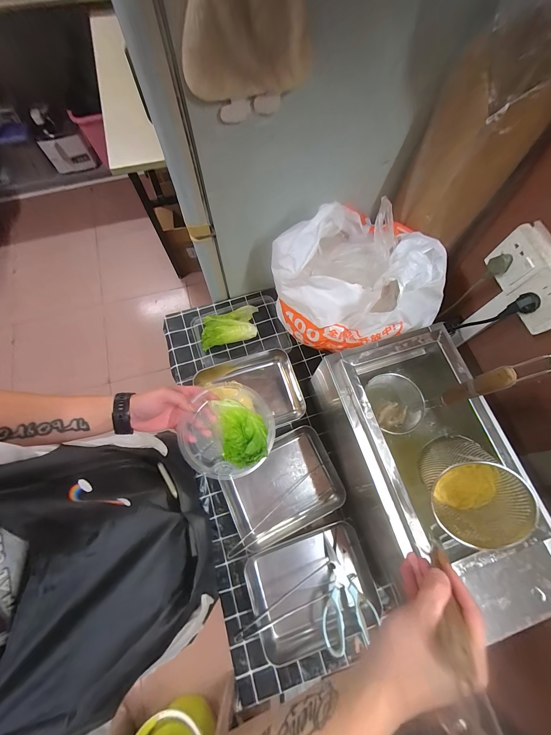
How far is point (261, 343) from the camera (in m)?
0.741
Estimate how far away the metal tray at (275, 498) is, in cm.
65.0
